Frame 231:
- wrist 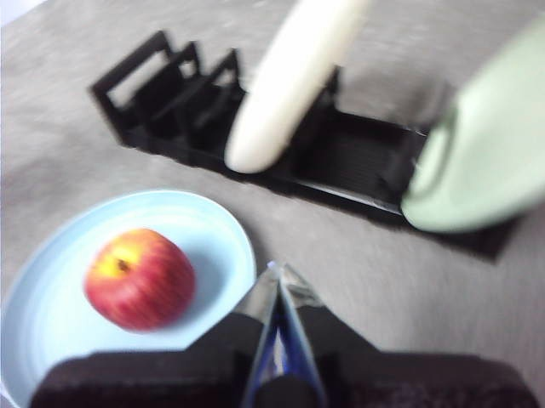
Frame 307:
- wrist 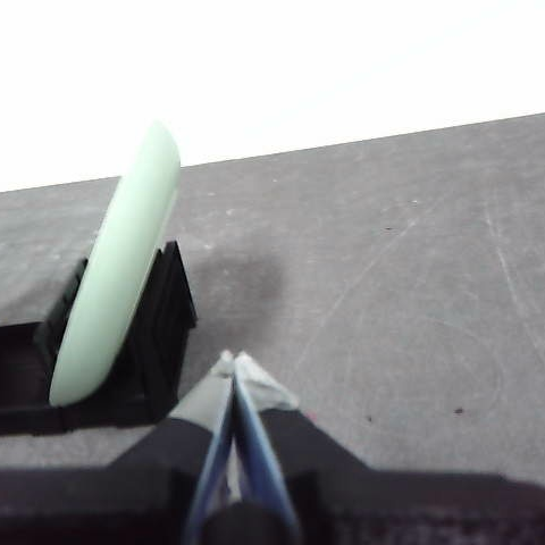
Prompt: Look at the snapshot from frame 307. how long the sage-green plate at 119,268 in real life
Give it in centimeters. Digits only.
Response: 17.2

